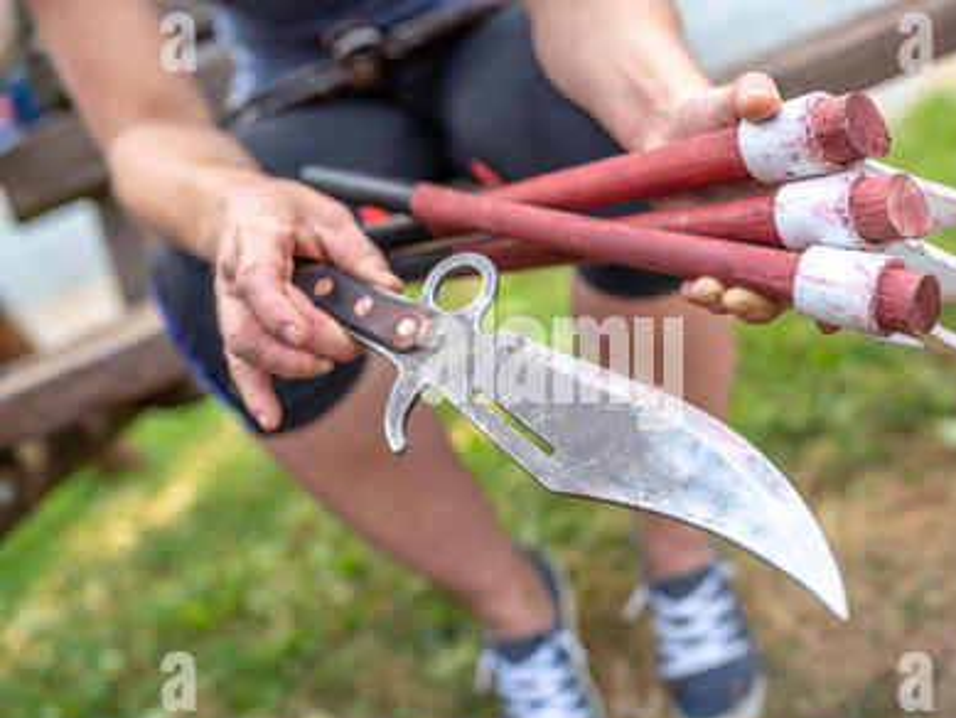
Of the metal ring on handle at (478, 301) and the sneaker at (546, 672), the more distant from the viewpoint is the sneaker.
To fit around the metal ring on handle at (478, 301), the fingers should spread 4 centimeters.
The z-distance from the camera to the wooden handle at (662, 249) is 81 centimeters.
